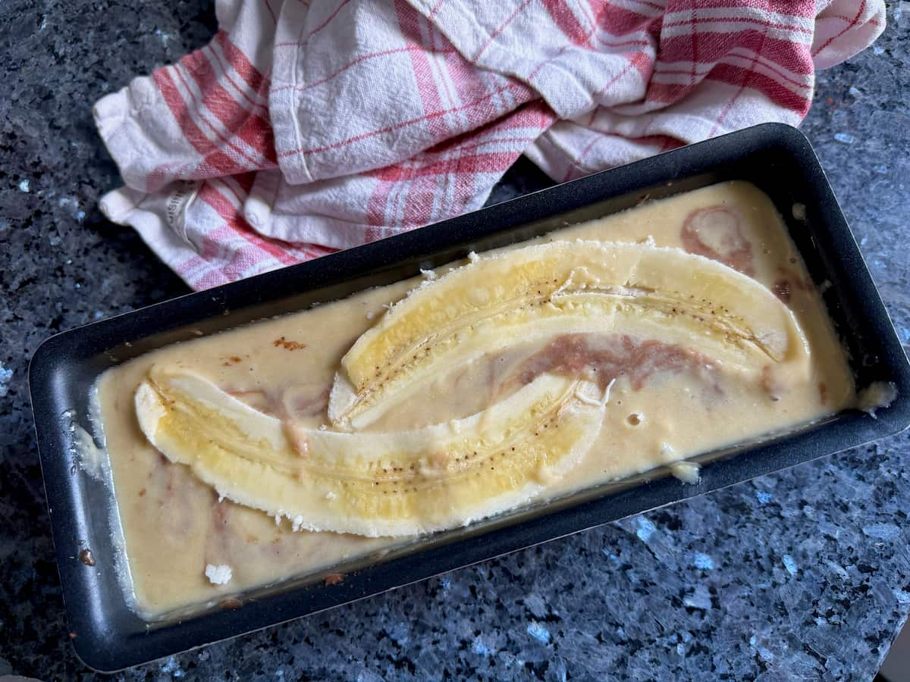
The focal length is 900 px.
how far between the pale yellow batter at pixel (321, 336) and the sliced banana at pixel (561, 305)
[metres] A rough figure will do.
0.09
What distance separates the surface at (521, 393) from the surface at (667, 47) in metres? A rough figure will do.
0.15
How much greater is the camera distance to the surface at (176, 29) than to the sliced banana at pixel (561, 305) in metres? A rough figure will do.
0.06
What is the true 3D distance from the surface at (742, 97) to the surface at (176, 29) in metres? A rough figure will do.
0.24
